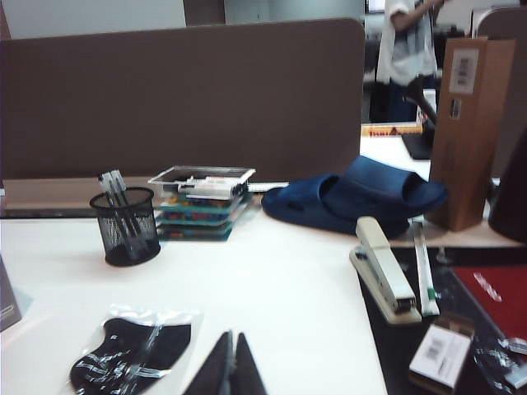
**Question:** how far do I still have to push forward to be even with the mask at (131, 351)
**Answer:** 19.0 centimetres.

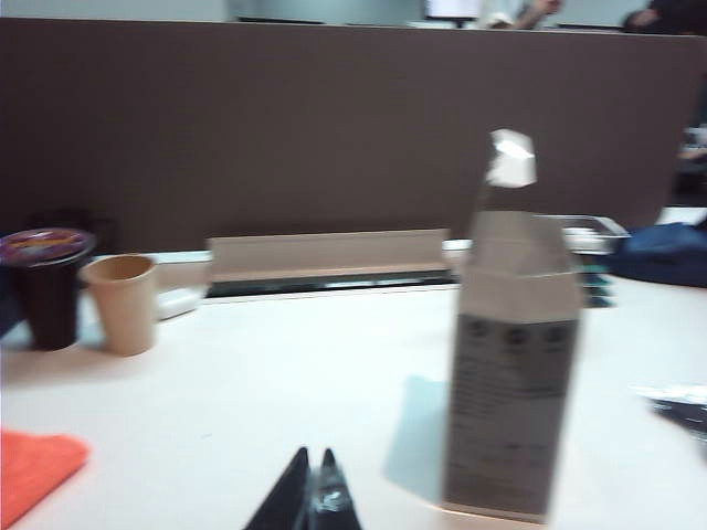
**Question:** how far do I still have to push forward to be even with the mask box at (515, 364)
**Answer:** 17.7 centimetres.

